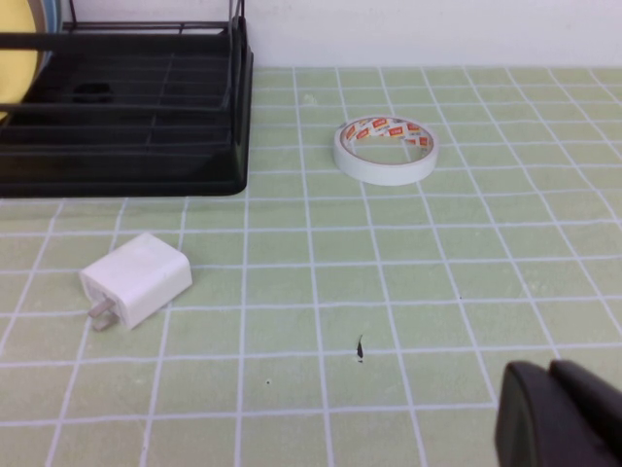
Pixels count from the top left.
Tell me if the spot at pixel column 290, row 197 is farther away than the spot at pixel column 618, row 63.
nope

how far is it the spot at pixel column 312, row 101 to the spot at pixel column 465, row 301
294 millimeters

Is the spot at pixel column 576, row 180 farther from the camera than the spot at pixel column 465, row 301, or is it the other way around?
the spot at pixel column 576, row 180

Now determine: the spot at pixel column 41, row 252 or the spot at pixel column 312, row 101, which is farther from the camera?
the spot at pixel column 312, row 101

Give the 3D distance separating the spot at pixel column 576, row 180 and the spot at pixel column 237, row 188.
294 millimeters

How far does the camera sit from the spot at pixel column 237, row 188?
480 millimeters

